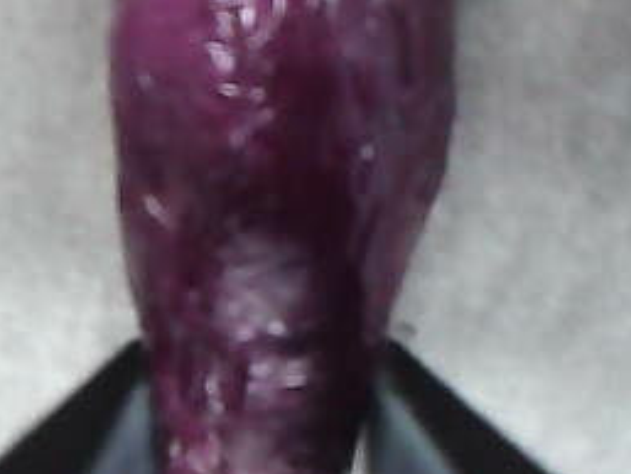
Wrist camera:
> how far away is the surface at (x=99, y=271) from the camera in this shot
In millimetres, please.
about 149 millimetres
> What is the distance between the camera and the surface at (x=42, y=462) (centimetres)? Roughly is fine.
about 10 centimetres
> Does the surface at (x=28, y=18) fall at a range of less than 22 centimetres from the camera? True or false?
true
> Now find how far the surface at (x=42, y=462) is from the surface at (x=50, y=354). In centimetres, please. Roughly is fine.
about 6 centimetres
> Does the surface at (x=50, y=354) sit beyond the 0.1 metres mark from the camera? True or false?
true
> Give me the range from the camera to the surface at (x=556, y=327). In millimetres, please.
about 147 millimetres
